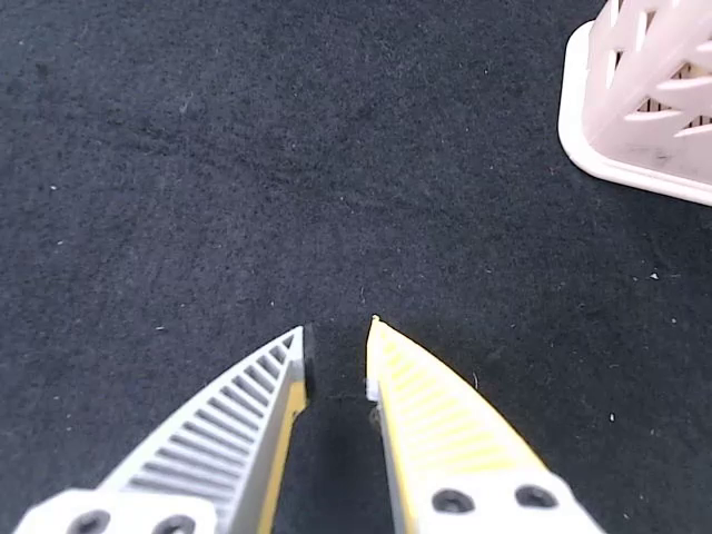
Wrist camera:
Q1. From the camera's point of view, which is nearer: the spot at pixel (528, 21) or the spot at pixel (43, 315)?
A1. The spot at pixel (43, 315)

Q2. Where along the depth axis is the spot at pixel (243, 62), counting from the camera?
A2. 18.0 cm

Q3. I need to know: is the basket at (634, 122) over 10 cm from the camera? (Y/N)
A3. Y

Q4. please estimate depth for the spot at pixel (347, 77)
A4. 18.2 cm

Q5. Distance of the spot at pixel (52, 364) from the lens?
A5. 14.1 cm

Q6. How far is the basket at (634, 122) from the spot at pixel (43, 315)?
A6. 18.5 cm

